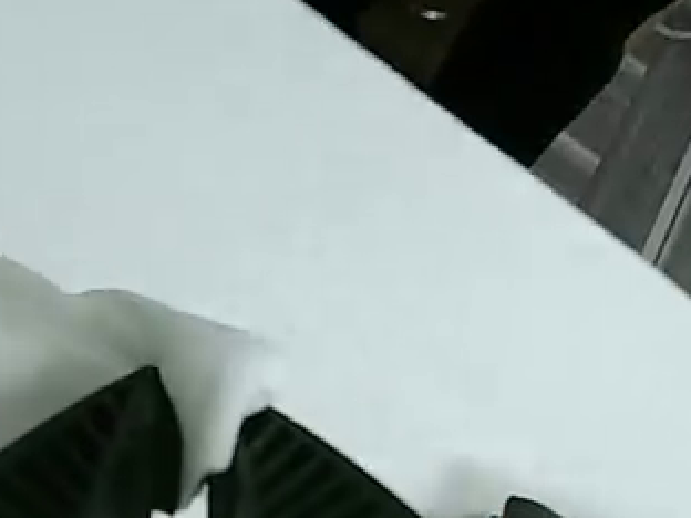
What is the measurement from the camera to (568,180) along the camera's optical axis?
1.51m

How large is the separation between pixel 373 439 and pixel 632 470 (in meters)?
0.12

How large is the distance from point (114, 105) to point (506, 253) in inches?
7.60

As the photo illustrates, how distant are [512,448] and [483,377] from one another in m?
0.03

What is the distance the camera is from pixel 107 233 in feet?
1.31

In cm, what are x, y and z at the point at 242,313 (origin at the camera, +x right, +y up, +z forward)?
(-4.2, -2.2, 40.9)

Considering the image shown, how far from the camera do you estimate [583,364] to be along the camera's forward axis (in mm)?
463

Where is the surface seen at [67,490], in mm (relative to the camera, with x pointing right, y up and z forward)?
(-30, -25, 107)

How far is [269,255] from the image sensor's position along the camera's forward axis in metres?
0.43

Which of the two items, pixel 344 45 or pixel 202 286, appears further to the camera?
pixel 344 45

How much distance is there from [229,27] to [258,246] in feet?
0.40

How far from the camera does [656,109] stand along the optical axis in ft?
5.46

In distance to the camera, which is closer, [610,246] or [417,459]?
[417,459]

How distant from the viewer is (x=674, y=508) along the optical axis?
1.465 feet

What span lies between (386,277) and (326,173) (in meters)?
0.06

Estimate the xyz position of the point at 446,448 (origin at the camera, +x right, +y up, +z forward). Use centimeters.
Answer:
(4.1, -7.8, 41.7)

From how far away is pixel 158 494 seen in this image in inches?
5.11

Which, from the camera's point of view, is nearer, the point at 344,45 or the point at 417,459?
the point at 417,459

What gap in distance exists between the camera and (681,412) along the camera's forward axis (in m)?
0.47

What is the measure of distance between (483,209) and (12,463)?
391 mm

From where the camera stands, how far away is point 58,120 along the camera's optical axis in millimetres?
419
